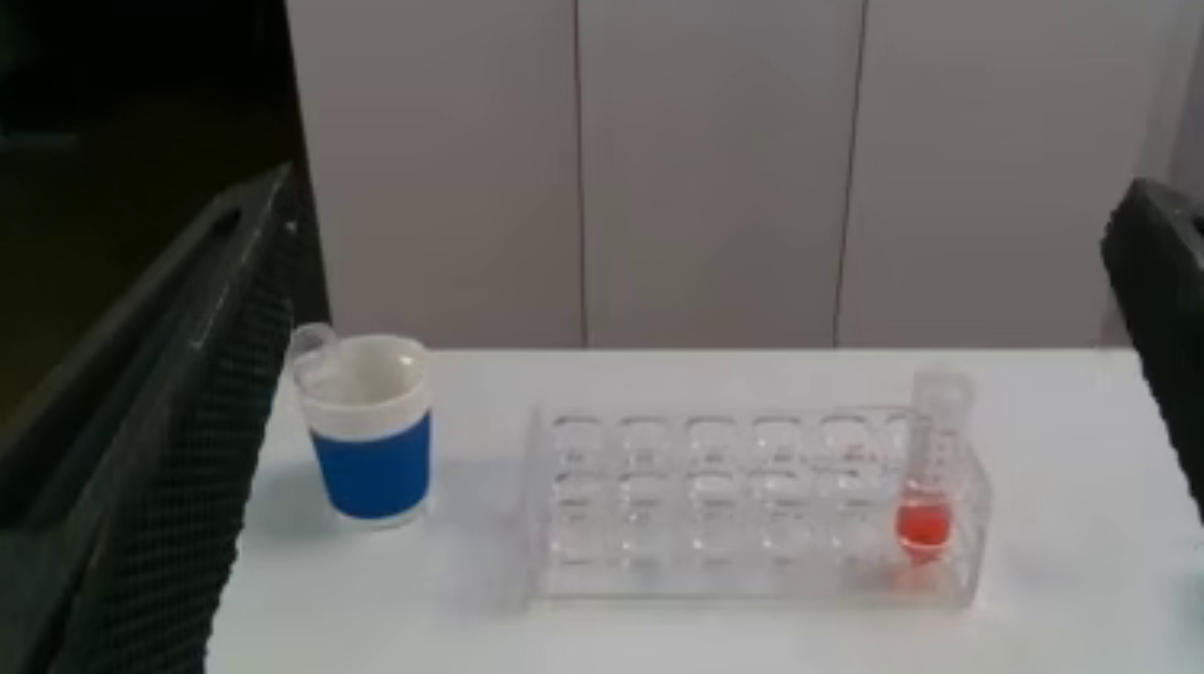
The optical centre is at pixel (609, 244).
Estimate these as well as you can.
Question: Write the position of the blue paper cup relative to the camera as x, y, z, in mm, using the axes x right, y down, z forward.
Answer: [-146, 77, 610]

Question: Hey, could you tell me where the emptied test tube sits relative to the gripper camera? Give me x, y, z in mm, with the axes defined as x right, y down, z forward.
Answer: [161, 75, 508]

